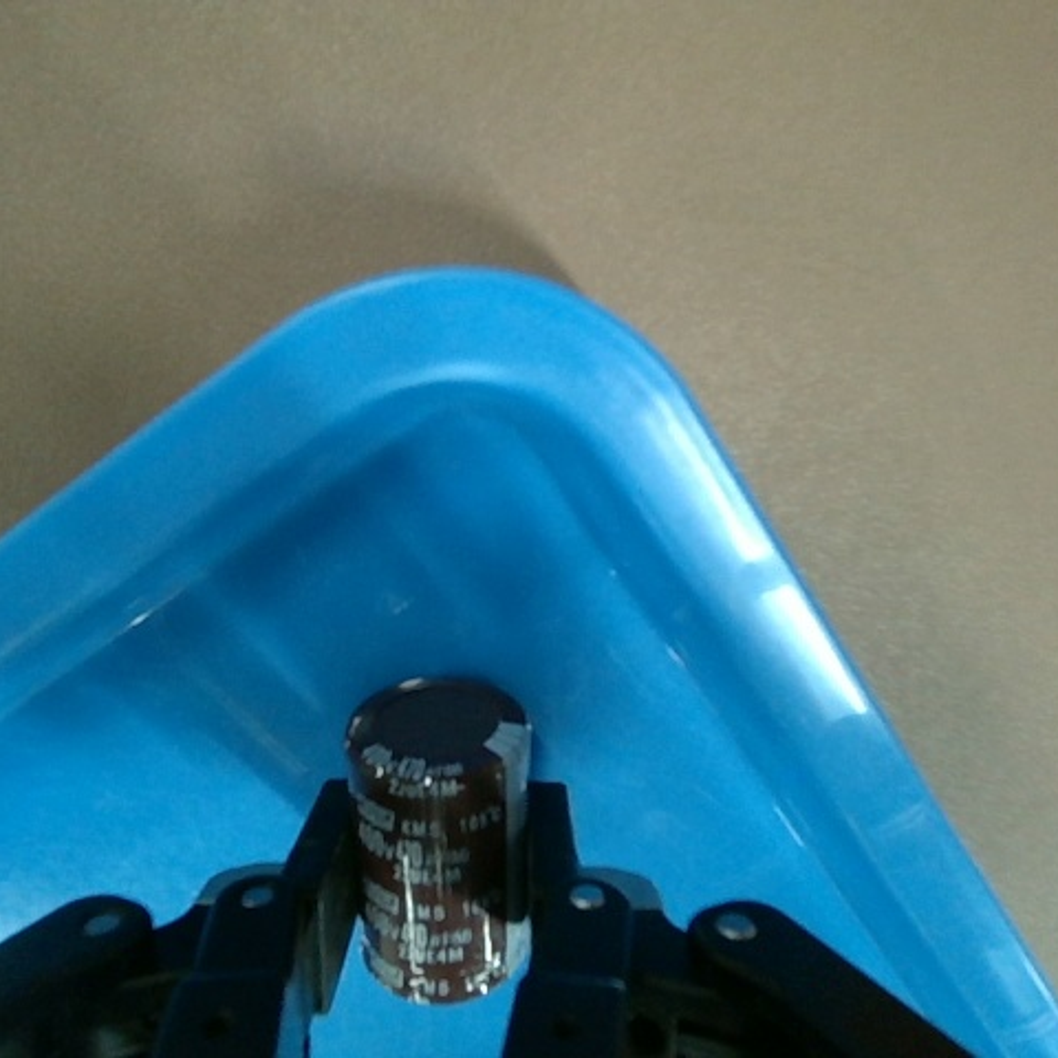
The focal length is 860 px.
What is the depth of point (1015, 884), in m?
0.180
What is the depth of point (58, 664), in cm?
14.7
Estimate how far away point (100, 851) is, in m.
0.166
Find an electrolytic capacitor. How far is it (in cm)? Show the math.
Location: (439, 832)
Opposite edges: (437, 679), (437, 1003)
Span in pixels = 1003 - 679 = 324 px
True span ≈ 5.3 cm
Distance = focal length * true span / span in pixels = 860 * 5.3 / 324 = 14.1 cm
